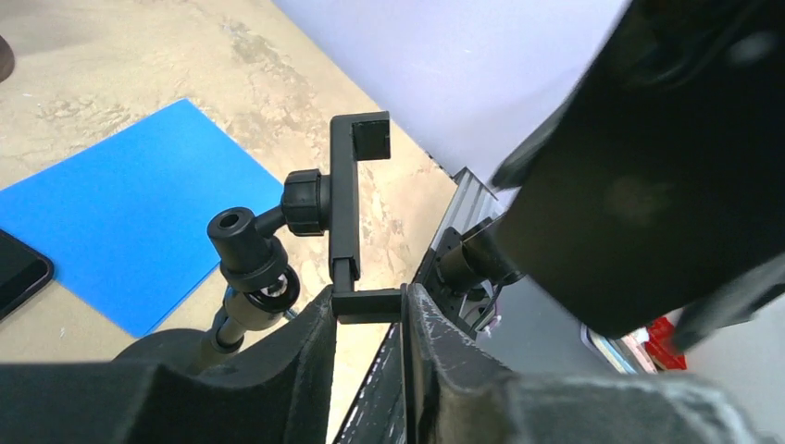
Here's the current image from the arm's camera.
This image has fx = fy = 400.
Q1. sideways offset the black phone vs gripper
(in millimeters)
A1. The side offset from the fingertips to the black phone works out to 272 mm to the left.

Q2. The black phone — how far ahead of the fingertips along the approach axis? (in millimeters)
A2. Ignoring sideways offset, the black phone is ahead of the fingertips along the tool axis by 95 mm.

